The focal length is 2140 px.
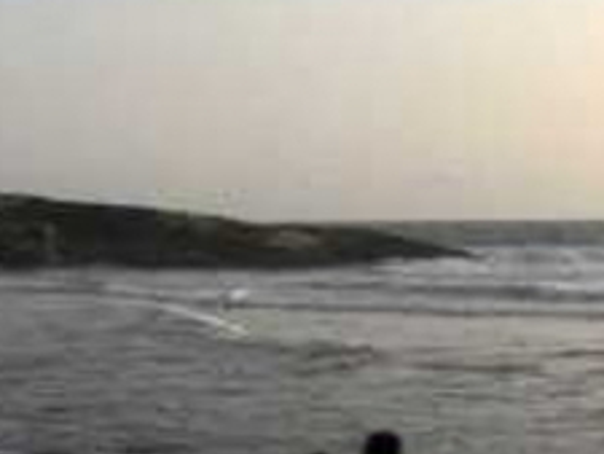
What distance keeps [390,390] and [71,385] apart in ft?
14.3

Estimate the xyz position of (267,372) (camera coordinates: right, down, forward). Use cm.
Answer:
(-51, 210, 3096)

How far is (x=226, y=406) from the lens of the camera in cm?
2558

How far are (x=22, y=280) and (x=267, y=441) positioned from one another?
1946 inches

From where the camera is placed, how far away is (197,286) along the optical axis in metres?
67.2

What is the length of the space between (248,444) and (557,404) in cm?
555

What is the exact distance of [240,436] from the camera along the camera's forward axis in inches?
882

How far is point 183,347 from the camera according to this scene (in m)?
36.4

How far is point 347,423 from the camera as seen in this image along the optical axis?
24.1 metres

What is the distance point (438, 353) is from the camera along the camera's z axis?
35.5 meters

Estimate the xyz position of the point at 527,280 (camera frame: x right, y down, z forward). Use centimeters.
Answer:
(693, 166, 6624)

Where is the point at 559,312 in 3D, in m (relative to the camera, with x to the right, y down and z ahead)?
(5.84, 1.95, 48.84)

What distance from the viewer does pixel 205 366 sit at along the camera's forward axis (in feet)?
105

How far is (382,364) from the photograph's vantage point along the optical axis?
32.7m

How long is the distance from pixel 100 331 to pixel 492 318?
9.54 meters

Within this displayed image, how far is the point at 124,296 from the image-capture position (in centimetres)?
5874

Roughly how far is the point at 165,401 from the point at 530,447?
618cm

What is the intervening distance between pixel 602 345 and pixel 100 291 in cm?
2720
